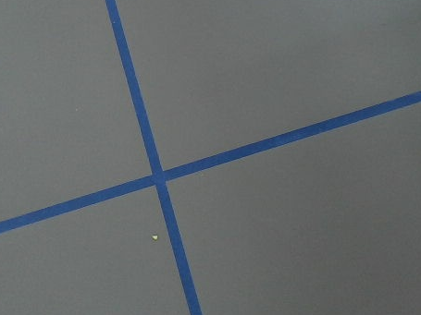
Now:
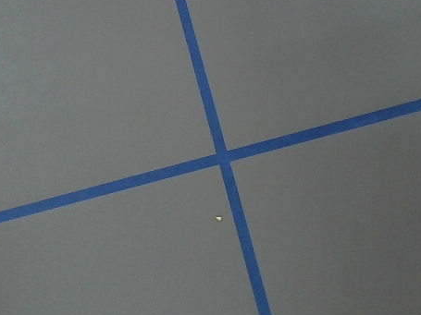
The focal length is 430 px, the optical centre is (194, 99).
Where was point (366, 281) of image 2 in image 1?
[295, 290]
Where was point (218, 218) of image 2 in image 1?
[155, 237]
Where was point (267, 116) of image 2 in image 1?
[200, 137]
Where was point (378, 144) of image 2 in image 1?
[303, 160]
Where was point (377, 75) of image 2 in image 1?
[300, 95]
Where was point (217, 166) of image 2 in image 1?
[154, 187]
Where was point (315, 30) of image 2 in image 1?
[244, 53]
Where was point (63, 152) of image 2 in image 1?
[1, 179]
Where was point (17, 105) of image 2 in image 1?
out of view
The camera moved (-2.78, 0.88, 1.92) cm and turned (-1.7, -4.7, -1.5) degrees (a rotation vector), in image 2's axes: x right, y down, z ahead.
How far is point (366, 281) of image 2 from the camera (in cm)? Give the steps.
Same point in image 1: (295, 290)
Lens distortion: small
Corrected for the turn = (295, 290) rotated by (1.7, 4.7, 1.5) degrees = (326, 282)
Shift in x = 326 - 366 = -40 px
Pixels from centre = 326 - 194 = 132 px
Depth = (focal length × move right - pixels from centre × move ahead) / shift = (430 × (-2.78) - 132 × 1.92) / (-40) = (-1195.4 - 253.44) / (-40) = -1448.84 / (-40) = 36.2 cm
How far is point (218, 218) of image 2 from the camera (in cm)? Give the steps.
Same point in image 1: (155, 237)
Lens distortion: small
Corrected for the turn = (155, 237) rotated by (1.7, 4.7, 1.5) degrees = (187, 222)
Shift in x = 187 - 218 = -31 px
Pixels from centre = 187 - 194 = -7 px
Depth = (focal length × move right - pixels from centre × move ahead) / shift = (430 × (-2.78) - (-7) × 1.92) / (-31) = (-1195.4 - (-13.44)) / (-31) = -1181.96 / (-31) = 38.1 cm
